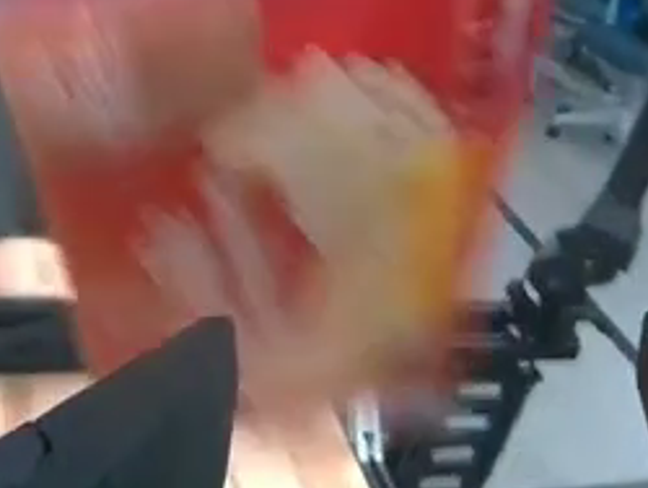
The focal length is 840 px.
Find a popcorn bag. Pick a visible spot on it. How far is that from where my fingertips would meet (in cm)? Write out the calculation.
Where the fingertips would meet: pixel (451, 347), depth ≈ 11.0 cm
Popcorn bag: pixel (268, 84), depth ≈ 15.3 cm
Ahead = object depth - fingertip depth = 15.3 - 11.0 = 4.3 cm
Right of the fingertips ≈ -2.9 cm
Down from the fingertips ≈ -4.0 cm
Total distance = √(ahead² + right² + down²) = √(4.3² + (-2.9)² + (-4.0)²) = 6.5 cm
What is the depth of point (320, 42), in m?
0.15
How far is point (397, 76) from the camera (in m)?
0.16
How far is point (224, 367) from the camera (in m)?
0.10
